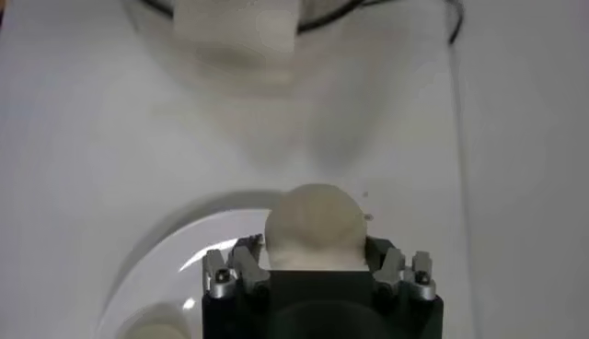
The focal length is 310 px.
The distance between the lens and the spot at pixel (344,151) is 39.9 cm.
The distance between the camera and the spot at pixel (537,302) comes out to 33.8 cm.
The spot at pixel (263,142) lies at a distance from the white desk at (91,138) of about 19.6 cm.
